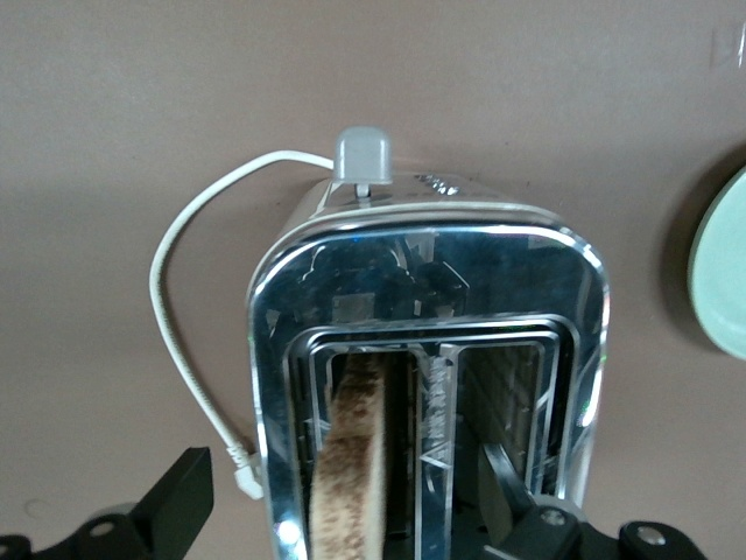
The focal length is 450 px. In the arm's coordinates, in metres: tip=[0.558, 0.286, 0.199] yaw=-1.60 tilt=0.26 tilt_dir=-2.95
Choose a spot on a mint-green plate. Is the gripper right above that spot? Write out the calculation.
Mint-green plate: at (718, 250)
Spot straight below the gripper: (348, 452)
Error right in the picture ≈ 0.302 m
Error up in the picture ≈ 0.015 m
Picture right, in the arm's axes = (cos(yaw), sin(yaw)) = (cos(-1.60), sin(-1.60)) = (-0.029, -1.000)
Picture up, in the arm's axes = (-sin(yaw), cos(yaw)) = (1.000, -0.029)
Move = error right × picture right + error up × picture up = 0.302 × (-0.029, -1.000) + 0.015 × (1.000, -0.029) = (0.006, -0.302) m
New position = tip + move = (0.558, 0.286) + (0.006, -0.302) = (0.564, -0.016) m
Distance to move = √(0.006² + (-0.302)²) = 0.302 m
Lined up (within 0.02 m)? 0.302 ≥ 0.02, so no
